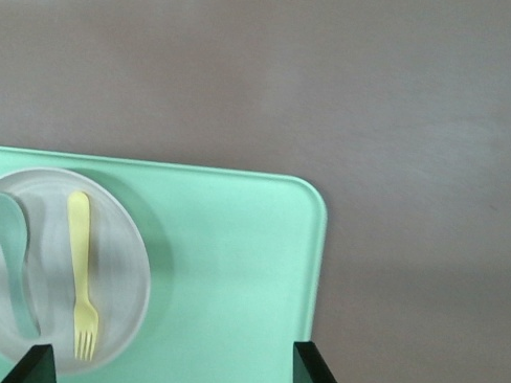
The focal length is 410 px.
Would a gripper nudging the plate at x=42, y=189 straight to the image's closest side edge push it right or left? left
Which side of the image has the plate at x=42, y=189 in it, right or left? left
